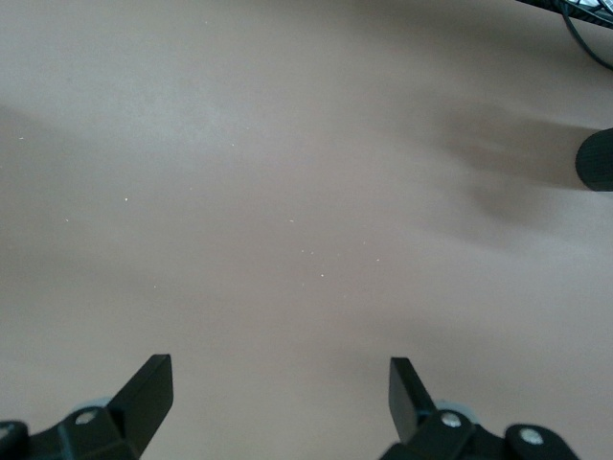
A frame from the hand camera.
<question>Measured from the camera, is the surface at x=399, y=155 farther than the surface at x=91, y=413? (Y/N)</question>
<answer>Y</answer>
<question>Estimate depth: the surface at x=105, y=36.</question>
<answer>It's 0.571 m away.</answer>
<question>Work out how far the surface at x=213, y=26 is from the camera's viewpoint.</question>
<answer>About 0.569 m from the camera.</answer>
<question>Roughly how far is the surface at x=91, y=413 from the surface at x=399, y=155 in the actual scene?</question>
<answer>Around 0.548 m, point to point.</answer>
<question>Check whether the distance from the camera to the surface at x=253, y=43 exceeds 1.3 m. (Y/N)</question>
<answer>N</answer>
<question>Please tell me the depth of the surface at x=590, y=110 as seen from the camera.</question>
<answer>Approximately 0.578 m.</answer>
